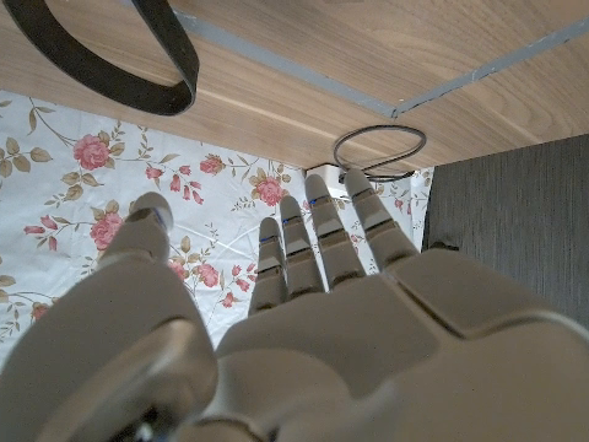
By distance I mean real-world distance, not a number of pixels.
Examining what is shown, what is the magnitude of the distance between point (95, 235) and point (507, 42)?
0.520m

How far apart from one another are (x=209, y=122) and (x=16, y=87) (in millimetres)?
253

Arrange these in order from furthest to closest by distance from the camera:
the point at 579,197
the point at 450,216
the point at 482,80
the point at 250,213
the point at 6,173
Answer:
the point at 450,216 > the point at 579,197 > the point at 250,213 > the point at 6,173 > the point at 482,80

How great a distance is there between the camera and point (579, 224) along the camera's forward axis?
4.239 ft

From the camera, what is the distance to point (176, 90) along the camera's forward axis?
12.23 inches

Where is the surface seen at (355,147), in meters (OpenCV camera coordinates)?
(0.096, -0.109, 0.461)

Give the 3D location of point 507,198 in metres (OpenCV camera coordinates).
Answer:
(1.065, -0.103, 1.496)

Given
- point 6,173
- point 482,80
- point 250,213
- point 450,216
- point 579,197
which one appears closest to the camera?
point 482,80

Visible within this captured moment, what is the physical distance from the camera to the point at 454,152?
468 millimetres

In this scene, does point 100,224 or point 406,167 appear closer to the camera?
point 100,224

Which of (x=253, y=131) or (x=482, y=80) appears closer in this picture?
(x=482, y=80)

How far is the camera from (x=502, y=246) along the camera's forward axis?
1.475 metres

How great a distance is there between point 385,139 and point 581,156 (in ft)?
4.723

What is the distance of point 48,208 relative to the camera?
36.3cm

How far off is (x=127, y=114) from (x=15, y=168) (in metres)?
0.164

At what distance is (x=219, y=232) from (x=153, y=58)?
28.1 cm

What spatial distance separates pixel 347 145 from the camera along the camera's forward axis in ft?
1.499

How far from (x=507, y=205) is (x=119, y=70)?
174.1 centimetres

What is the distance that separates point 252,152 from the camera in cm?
52.3

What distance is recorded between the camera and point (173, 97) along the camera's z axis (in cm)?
31.1

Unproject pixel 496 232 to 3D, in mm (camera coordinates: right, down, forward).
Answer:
(1022, 57, 1504)

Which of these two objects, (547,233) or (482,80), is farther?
(547,233)

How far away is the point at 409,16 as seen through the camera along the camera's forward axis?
0.709 ft
